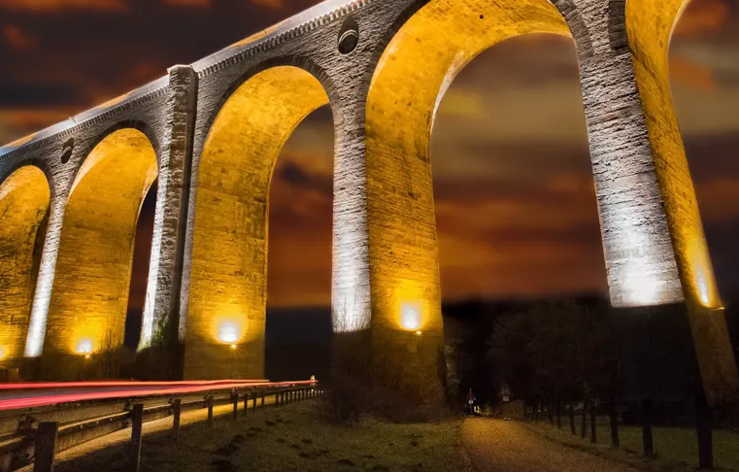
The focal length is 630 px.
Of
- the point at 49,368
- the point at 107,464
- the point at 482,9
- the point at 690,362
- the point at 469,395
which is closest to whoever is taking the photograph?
the point at 107,464

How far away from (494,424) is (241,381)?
7.77m

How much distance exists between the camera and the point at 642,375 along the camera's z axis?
10824mm

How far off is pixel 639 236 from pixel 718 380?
108 inches

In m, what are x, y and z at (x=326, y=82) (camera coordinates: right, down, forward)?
(-1.22, -4.58, 18.39)

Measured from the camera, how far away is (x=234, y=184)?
2265 cm

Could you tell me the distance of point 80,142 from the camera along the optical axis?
2663 cm

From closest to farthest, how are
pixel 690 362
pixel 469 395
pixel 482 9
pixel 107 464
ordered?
1. pixel 107 464
2. pixel 690 362
3. pixel 482 9
4. pixel 469 395

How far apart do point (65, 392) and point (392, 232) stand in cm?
814

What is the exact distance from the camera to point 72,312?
85.0 feet

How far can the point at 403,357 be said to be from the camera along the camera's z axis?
1578cm

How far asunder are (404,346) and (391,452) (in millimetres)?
5473

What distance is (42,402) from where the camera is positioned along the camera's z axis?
25.0 ft

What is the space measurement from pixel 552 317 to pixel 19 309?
27996 mm

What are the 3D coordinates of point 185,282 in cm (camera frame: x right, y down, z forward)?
(-570, 136, 2060)

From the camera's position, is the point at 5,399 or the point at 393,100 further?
the point at 393,100

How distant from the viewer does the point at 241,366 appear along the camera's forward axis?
70.9 ft

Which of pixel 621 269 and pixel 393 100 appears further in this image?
pixel 393 100

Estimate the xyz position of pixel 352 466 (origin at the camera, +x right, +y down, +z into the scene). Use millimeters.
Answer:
(-188, 3087, 8979)

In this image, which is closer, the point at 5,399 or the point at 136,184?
the point at 5,399

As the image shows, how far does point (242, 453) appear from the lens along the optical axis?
8.57m

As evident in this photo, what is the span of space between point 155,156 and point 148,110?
6.98ft

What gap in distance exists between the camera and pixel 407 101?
18335 mm
